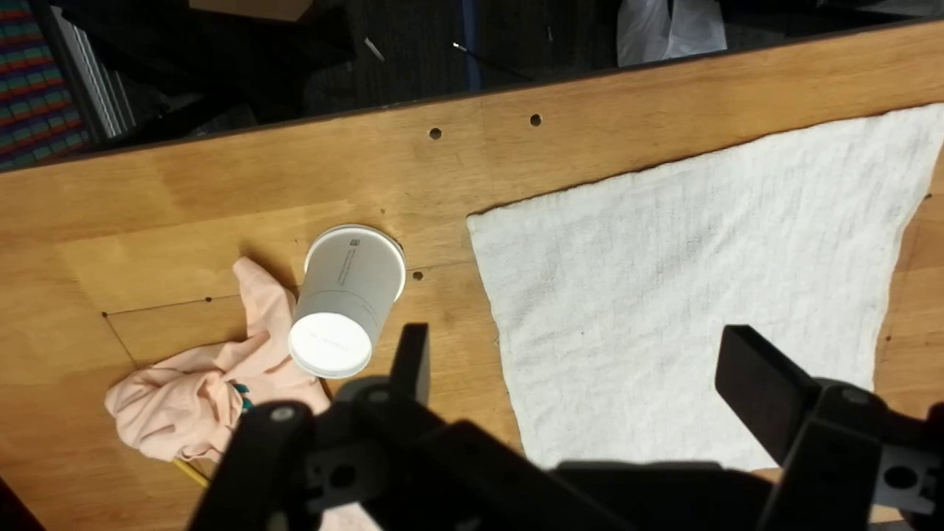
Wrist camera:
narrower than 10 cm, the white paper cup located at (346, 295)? yep
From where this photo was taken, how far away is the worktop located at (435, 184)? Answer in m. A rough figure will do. 0.46 m
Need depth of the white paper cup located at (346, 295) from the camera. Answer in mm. 397 mm
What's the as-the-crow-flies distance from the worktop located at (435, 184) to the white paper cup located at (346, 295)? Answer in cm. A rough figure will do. 12 cm
